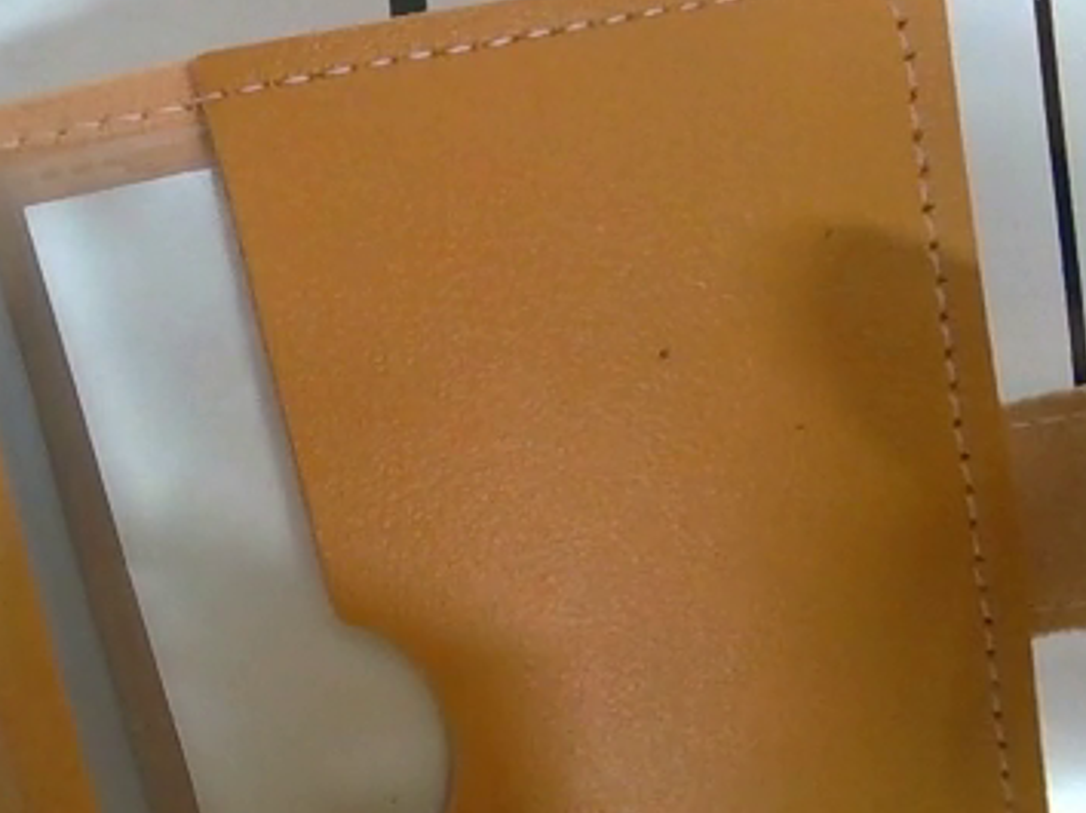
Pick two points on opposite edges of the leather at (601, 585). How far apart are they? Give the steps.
True size ~ 5.4 cm
Edges: (371, 627), (1017, 511)
Size in the image = sqrt((1017 - 371)**2 + (627 - 511)**2) = 656 px
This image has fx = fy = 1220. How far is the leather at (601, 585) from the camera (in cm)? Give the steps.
Distance = focal length * true size / size in the image = 1220 * 5.4 / 656 = 10.0 cm
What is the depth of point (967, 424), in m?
0.098
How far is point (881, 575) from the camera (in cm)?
9.9
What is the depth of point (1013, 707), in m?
0.103
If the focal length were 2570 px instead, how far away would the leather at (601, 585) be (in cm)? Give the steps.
Distance = focal length * true size / size in the image = 2570 * 5.4 / 656 = 21.2 cm
